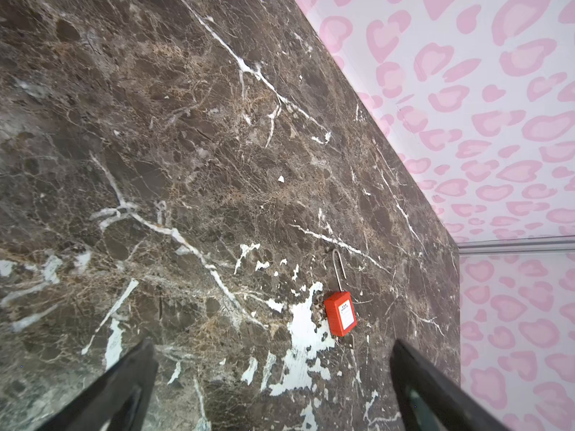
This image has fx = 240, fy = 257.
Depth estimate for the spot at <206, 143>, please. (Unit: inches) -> 10.0 in.
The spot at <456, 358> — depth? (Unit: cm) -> 68.3 cm.
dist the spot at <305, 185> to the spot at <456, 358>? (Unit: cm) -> 66.9 cm.
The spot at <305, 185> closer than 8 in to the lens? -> No.
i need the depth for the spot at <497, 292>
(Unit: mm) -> 786 mm.
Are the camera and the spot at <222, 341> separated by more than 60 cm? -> No.
